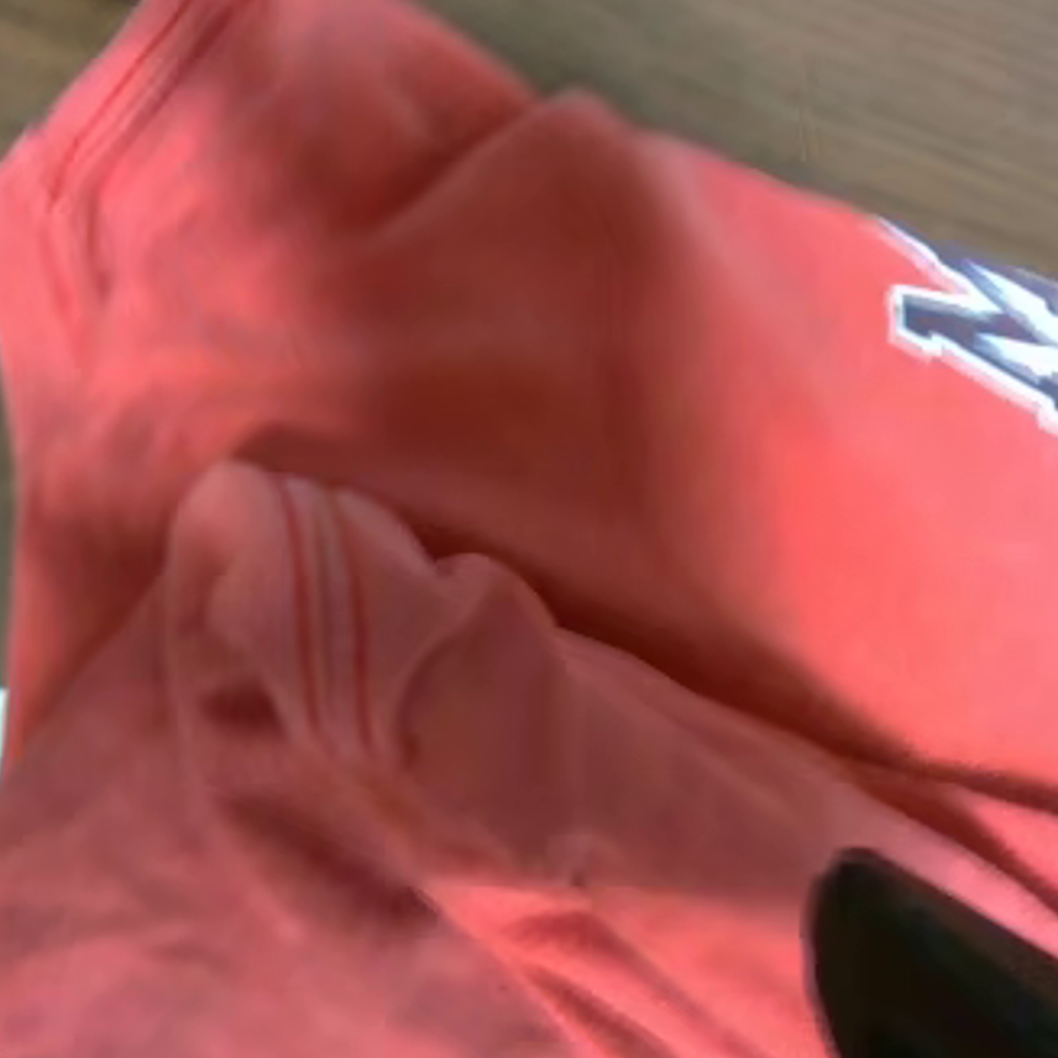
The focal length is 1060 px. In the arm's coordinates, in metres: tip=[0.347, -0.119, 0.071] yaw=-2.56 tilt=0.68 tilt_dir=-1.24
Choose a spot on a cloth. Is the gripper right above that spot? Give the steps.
Cloth: pixel (648, 541)
Spot straight below the gripper: (292, 842)
Gap right in the image: about 0.062 m
Gap up in the image: about 0.051 m
Image right, in the arm's axes = (cos(yaw), sin(yaw)) = (cos(-2.56), sin(-2.56)) = (-0.836, -0.549)
Image up, in the arm's axes = (-sin(yaw), cos(yaw)) = (0.549, -0.836)
Move = gap right * image right + gap up * image up = 0.062 * (-0.836, -0.549) + 0.051 * (0.549, -0.836) = (-0.024, -0.077) m
Target = tip + move = (0.347, -0.119) + (-0.024, -0.077) = (0.323, -0.196) m
Distance to move = sqrt((-0.024)^2 + (-0.077)^2) = 0.081 m
Lined up (within 0.02 m)? 0.081 >= 0.02, so no
